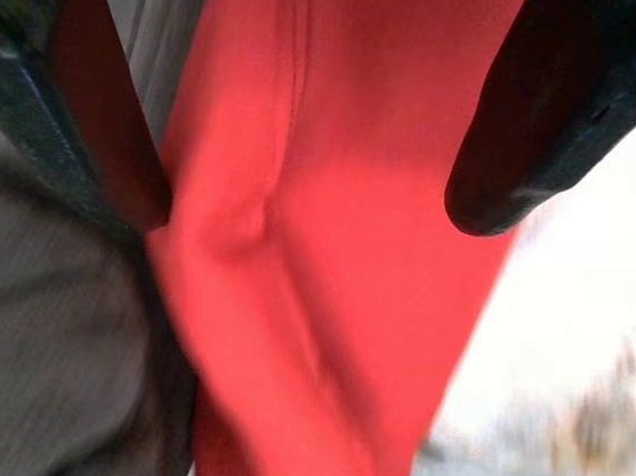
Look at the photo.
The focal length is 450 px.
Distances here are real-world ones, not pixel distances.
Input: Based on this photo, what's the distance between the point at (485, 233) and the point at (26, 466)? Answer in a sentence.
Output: The distance is about 3.8 inches.
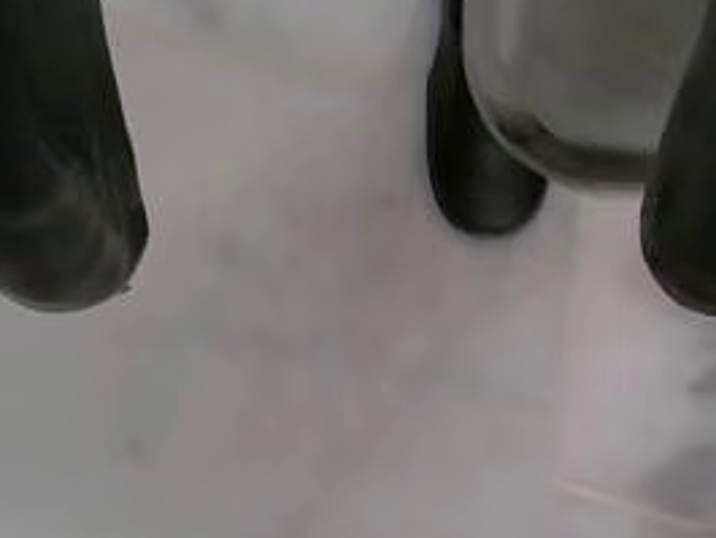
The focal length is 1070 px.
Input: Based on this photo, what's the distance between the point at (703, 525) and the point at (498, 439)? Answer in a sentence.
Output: The distance is about 5.0 inches.
